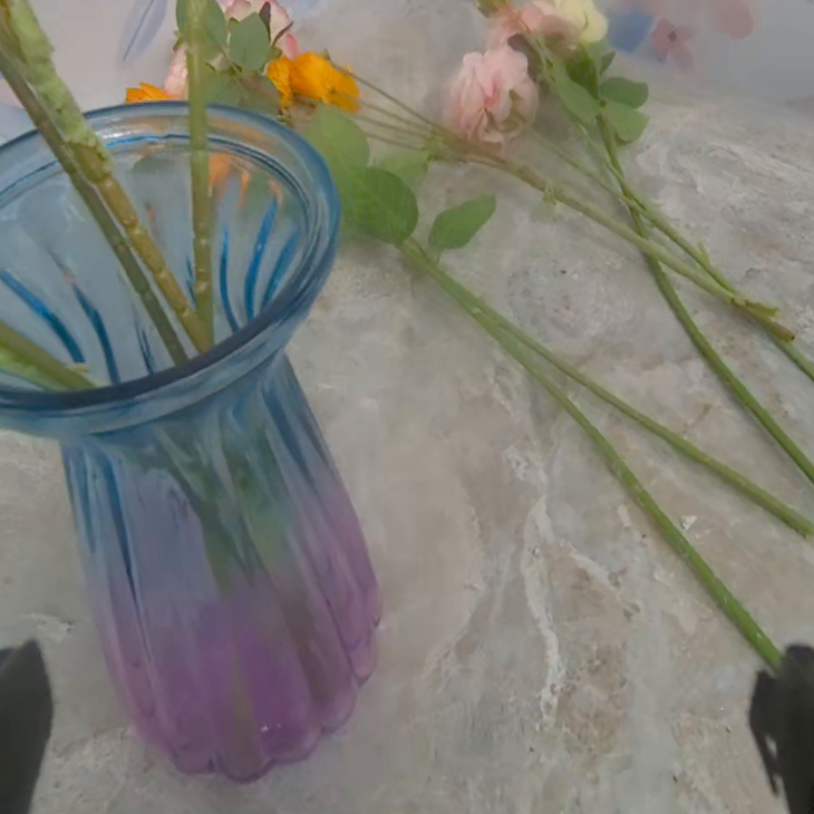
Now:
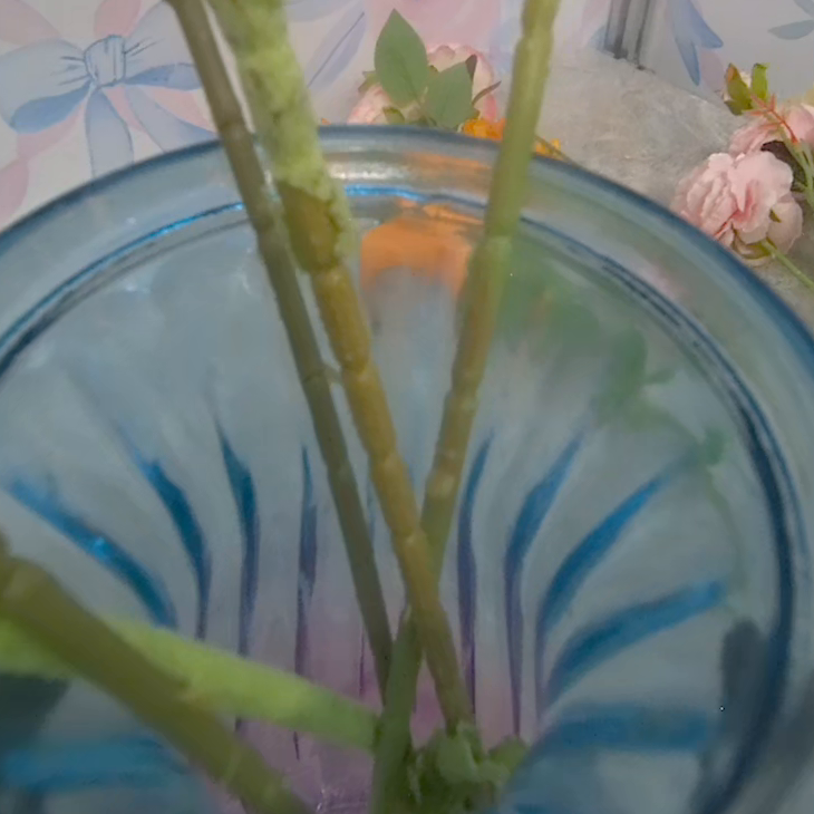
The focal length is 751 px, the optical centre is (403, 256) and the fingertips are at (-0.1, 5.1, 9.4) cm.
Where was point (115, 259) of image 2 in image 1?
out of view
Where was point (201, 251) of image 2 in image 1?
[41, 190]
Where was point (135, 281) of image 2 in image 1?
[7, 213]
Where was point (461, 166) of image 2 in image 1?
[178, 118]
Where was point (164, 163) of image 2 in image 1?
[6, 149]
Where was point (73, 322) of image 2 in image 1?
out of view
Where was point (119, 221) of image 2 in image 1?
out of view
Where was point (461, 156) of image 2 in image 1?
[177, 113]
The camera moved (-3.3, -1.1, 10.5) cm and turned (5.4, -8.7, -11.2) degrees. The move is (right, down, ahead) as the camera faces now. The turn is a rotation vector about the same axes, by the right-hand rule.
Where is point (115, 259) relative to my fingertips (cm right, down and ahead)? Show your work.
Match in image 1: out of view, so can't triangulate
Depth by eye ~ 10.1 cm
Right of the camera = (x - centre x) * depth / focal length = (115 - 403) * 10.1 / 751 = -3.9 cm
Down from the camera = (y - centre y) * depth / focal length = (259 - 256) * 10.1 / 751 = 0.0 cm
Offset = (right, down, depth) - fingertips = (-3.9, 0.0, 10.1) - (-0.1, 5.1, 9.4) = (-3.8, -5.1, 0.7) cm
Is that point where the fingertips would close? no
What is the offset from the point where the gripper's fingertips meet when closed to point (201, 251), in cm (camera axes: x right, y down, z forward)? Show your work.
Match in image 1: (41, 190)
Lens distortion: small, but non-square pixels can throw off triangulation
Depth by eye ~ 10.9 cm
Right of the camera = (x - centre x) * depth / focal length = (201 - 403) * 10.9 / 751 = -2.9 cm
Down from the camera = (y - centre y) * depth / focal length = (251 - 256) * 10.9 / 751 = -0.1 cm
Offset = (right, down, depth) - fingertips = (-2.9, -0.1, 10.9) - (-0.1, 5.1, 9.4) = (-2.8, -5.2, 1.5) cm
Is that point where the fingertips would close? no
